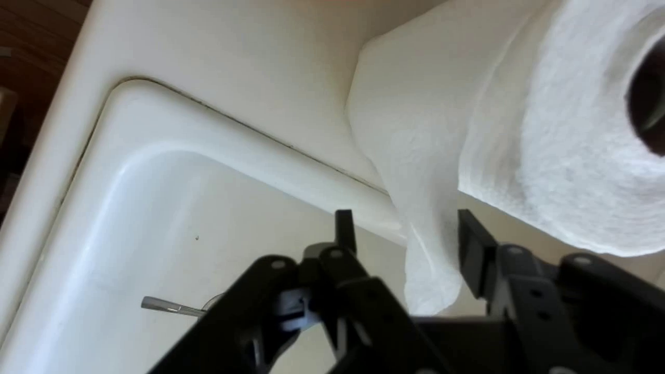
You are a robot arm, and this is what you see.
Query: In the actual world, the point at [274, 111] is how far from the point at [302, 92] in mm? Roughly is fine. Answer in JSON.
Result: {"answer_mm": 36}
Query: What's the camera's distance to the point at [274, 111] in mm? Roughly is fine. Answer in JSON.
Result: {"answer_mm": 397}
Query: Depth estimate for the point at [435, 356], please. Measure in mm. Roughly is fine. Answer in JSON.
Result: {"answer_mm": 74}
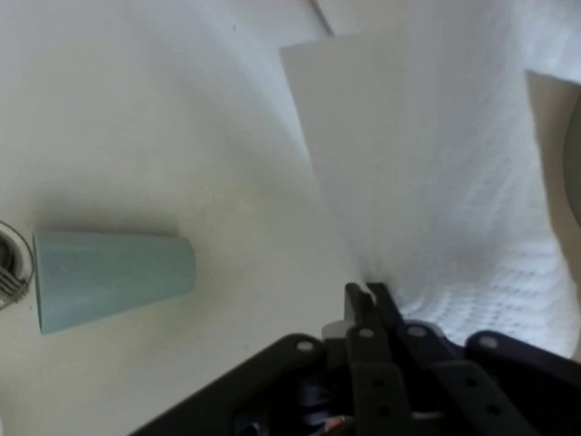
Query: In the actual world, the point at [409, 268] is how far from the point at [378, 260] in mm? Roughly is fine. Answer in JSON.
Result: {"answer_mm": 15}
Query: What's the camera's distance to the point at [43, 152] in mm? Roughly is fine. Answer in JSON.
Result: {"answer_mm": 382}
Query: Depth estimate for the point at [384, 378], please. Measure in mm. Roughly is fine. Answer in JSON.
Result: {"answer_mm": 89}
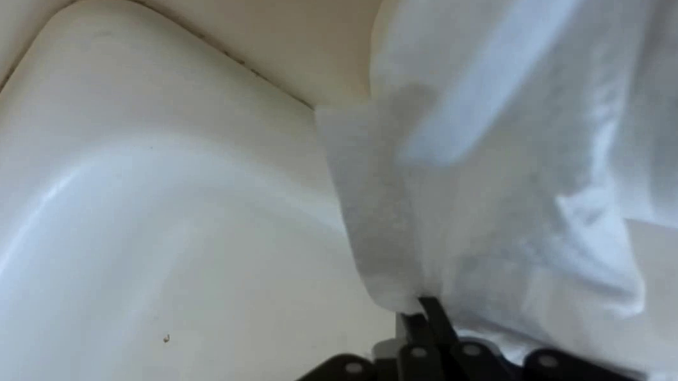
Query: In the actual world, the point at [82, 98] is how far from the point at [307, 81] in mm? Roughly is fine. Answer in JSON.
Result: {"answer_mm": 98}
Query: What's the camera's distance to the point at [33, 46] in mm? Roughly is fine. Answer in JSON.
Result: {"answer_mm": 194}
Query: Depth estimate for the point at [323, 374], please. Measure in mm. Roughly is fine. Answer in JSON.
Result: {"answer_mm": 104}
